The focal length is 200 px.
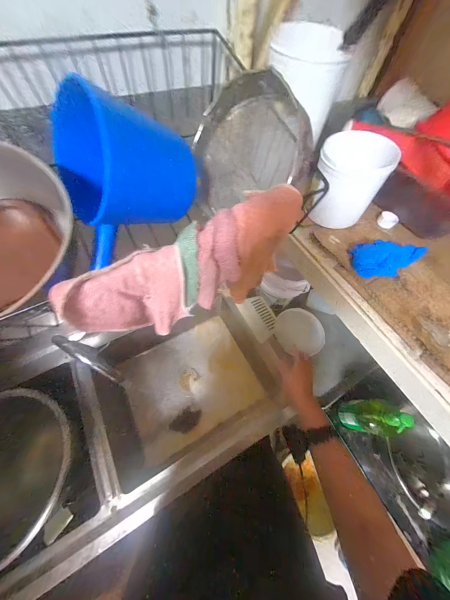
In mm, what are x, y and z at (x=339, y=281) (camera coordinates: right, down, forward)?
(210, -35, 373)

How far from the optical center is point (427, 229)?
1.325 feet

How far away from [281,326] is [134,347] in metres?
0.605

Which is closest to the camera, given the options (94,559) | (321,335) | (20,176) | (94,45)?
(20,176)

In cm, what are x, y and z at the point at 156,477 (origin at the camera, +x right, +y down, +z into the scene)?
(-18.5, 47.9, 54.8)

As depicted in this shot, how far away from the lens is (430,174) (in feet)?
1.225

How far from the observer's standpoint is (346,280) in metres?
0.370

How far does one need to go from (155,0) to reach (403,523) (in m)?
1.285

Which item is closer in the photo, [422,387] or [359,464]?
[422,387]

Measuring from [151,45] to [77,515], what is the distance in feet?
3.141

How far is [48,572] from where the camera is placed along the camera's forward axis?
433 millimetres

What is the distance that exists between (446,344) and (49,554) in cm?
89.4

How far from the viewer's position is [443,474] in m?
0.599

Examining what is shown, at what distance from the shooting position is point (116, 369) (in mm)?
773

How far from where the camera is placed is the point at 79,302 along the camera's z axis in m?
0.179

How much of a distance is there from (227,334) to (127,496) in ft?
1.921

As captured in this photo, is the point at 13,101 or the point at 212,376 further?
the point at 212,376

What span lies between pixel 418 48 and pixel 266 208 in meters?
0.674

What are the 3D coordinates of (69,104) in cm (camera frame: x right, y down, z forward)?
(-16.3, -20.5, 21.3)

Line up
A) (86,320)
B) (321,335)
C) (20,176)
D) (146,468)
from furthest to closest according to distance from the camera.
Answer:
1. (321,335)
2. (146,468)
3. (20,176)
4. (86,320)

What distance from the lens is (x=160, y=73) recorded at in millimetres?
333

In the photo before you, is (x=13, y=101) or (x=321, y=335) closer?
(x=13, y=101)

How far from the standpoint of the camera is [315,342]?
2.677 ft
